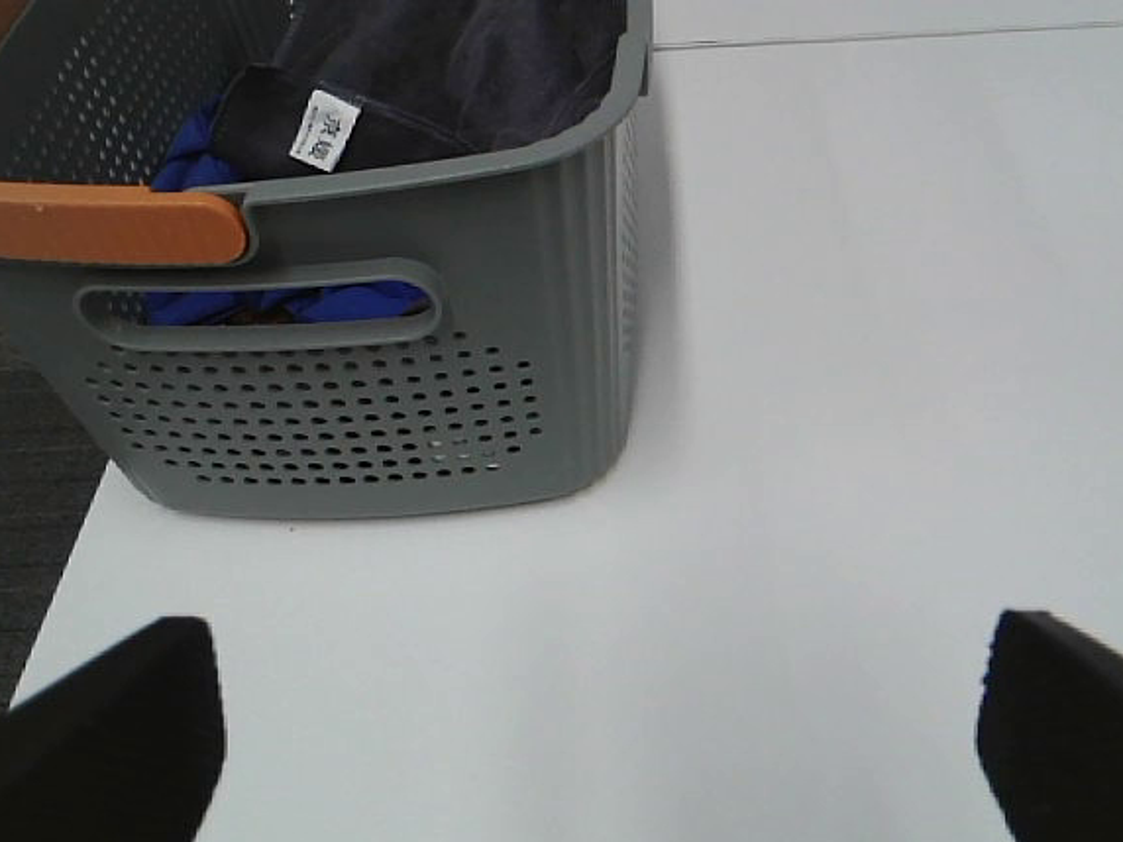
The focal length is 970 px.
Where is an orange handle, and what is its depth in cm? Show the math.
Location: (106, 220)
Endpoints: (112, 263), (114, 185)
Apparent span = √((114 - 112)² + (263 - 185)²) = 78 px
True span ≈ 2.5 cm
Depth = focal length · true span / apparent span = 970 · 2.5 / 78 = 31.1 cm
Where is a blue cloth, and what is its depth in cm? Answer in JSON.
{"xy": [195, 157], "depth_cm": 51.7}
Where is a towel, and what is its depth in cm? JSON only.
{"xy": [470, 69], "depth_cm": 50.3}
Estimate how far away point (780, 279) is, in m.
0.527
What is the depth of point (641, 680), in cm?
38.5
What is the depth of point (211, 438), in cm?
39.0
